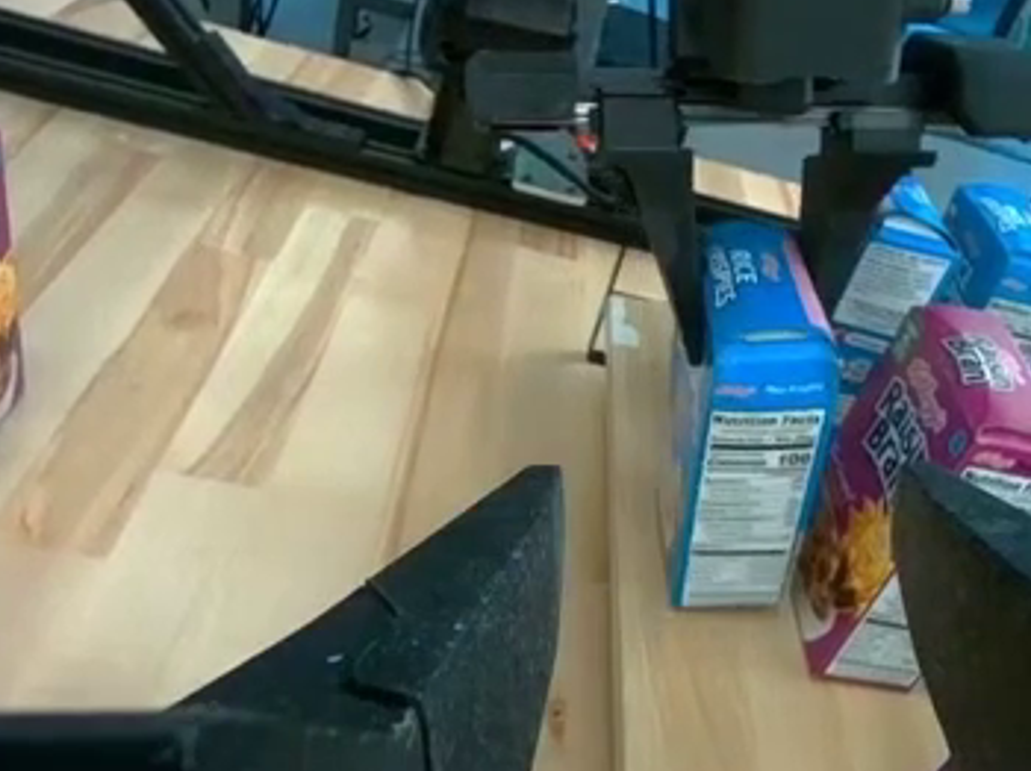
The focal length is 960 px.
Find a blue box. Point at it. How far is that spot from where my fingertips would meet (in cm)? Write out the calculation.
Where the fingertips would meet: at (752, 514), depth ≈ 10.9 cm
Blue box: at (755, 401), depth ≈ 28.9 cm
Ahead = object depth − fingertip depth = 28.9 − 10.9 = 18.0 cm
Right of the fingertips ≈ 1.9 cm
Down from the fingertips ≈ -0.3 cm
Total distance = √(ahead² + right² + down²) = √(18.0² + 1.9² + (-0.3)²) = 18.1 cm
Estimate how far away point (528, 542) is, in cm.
8.4
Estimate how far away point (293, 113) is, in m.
0.617
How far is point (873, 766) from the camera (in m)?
0.325
